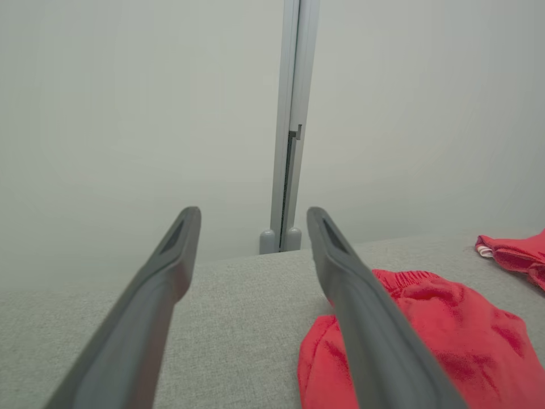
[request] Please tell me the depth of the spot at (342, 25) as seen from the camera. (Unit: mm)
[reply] Maybe 543 millimeters.
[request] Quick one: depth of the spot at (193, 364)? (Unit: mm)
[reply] About 232 millimeters.
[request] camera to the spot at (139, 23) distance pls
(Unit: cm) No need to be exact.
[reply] Close to 45 centimeters.
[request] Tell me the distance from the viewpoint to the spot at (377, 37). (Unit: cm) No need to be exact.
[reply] Around 57 centimeters.
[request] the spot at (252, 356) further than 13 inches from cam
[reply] No
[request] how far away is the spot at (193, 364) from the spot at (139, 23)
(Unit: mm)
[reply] Around 520 millimeters.
